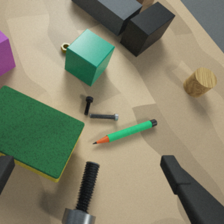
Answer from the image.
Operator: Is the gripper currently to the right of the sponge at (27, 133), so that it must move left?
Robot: yes
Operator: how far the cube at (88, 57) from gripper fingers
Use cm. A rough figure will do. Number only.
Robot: 14
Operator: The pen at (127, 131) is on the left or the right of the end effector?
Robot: right
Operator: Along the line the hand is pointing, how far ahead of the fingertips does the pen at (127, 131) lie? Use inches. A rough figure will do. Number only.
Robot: 4
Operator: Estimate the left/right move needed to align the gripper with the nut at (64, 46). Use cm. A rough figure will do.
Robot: left: 3
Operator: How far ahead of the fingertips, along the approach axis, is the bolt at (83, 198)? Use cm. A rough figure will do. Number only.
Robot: 3
